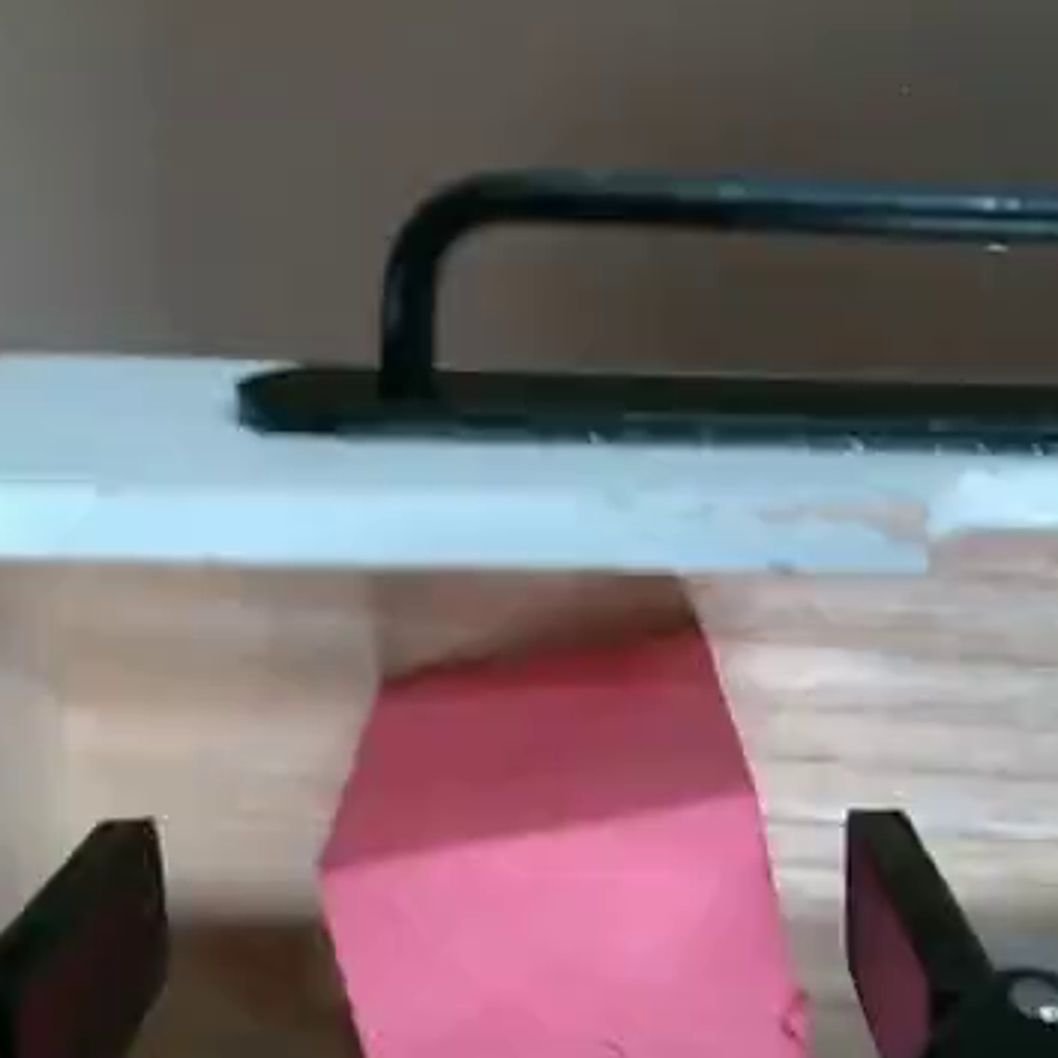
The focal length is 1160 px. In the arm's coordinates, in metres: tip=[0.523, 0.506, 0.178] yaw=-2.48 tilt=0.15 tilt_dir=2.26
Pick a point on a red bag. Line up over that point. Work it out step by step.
Red bag: at (543, 888)
Where the gripper would land: (515, 819)
Offset right in the image ≈ 0.004 m
Offset up in the image ≈ -0.001 m
Image right, in the arm's axes = (cos(yaw), sin(yaw)) = (cos(-2.48), sin(-2.48)) = (-0.789, -0.614)
Image up, in the arm's axes = (-sin(yaw), cos(yaw)) = (0.614, -0.789)
Move = offset right · image right + offset up · image up = 0.004 · (-0.789, -0.614) + (-0.001) · (0.614, -0.789) = (-0.004, -0.002) m
Target = tip + move = (0.523, 0.506) + (-0.004, -0.002) = (0.519, 0.504) m
Distance to move = √((-0.004)² + (-0.002)²) = 0.004 m
Lined up before moving (within 0.02 m)? 0.004 < 0.02, so yes
